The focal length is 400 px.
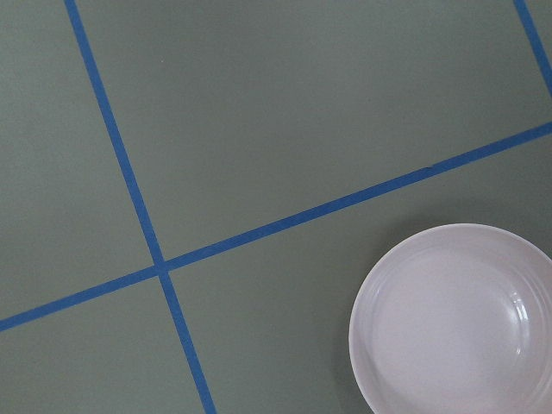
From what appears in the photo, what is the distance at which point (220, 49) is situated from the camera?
0.389 metres

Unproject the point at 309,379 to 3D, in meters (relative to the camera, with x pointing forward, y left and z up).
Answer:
(0.376, -0.031, -0.160)

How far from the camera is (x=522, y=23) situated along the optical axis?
0.377 m

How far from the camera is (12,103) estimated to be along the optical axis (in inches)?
15.59

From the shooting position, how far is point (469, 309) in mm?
368

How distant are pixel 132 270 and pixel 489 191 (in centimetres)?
34.6

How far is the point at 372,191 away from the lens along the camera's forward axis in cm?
37.9

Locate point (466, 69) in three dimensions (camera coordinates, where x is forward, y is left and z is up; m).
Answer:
(0.378, -0.180, 0.132)

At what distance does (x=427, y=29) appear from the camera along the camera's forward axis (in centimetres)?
38.1

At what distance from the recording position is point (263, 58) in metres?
0.387

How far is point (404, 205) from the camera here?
37.7cm

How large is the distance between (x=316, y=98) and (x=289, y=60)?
0.045m

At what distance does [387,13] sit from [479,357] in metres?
0.334

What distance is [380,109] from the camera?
1.248 feet

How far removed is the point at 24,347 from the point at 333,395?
0.301 metres

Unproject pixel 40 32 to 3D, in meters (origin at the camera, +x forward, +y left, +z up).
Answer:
(0.397, 0.234, 0.176)

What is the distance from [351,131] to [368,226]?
92 mm

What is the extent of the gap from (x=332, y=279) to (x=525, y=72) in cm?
26.6
